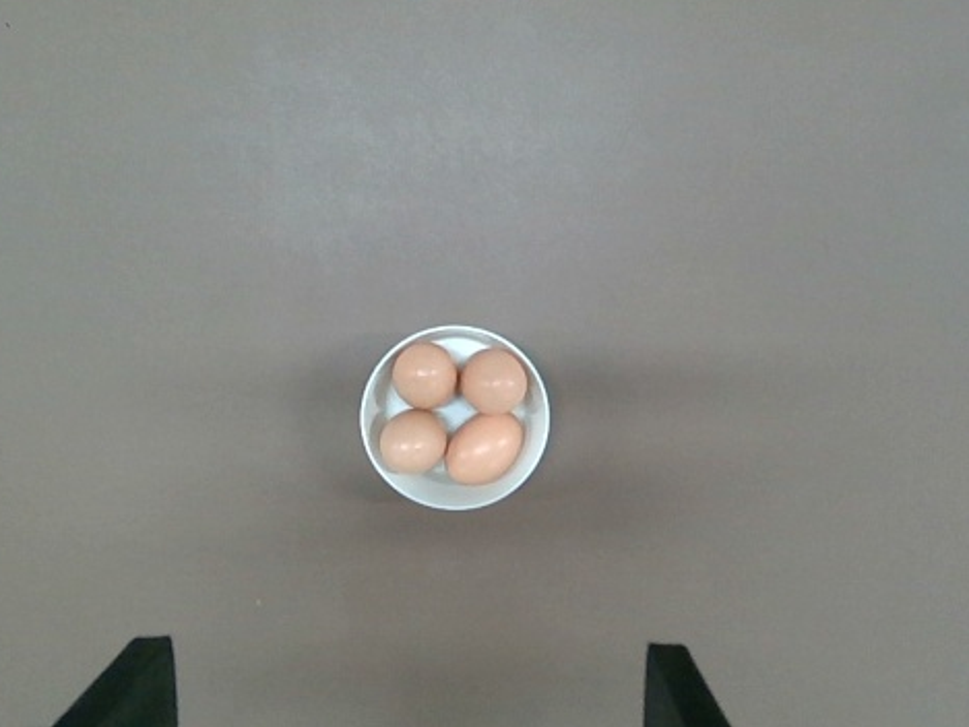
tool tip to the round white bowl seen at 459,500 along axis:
0.351 m
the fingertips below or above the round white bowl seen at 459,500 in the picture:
below
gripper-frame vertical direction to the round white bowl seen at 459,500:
down
